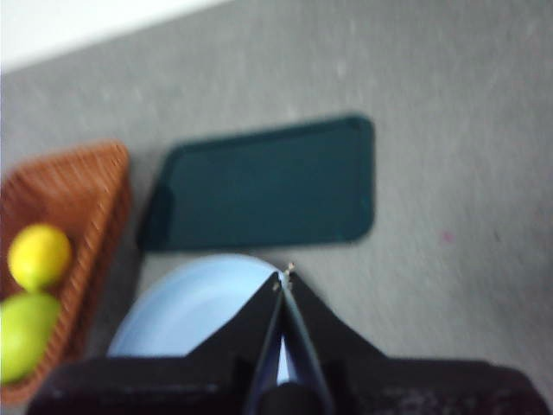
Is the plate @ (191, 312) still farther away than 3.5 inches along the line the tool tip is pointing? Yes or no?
yes

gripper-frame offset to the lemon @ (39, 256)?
9.8 inches to the left, 4.7 inches down, 9.9 inches forward

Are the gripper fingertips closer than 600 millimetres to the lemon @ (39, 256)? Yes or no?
yes

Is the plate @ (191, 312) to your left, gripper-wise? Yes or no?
yes

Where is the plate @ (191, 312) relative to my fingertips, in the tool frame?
3.5 inches to the left, 6.2 inches down, 8.2 inches forward

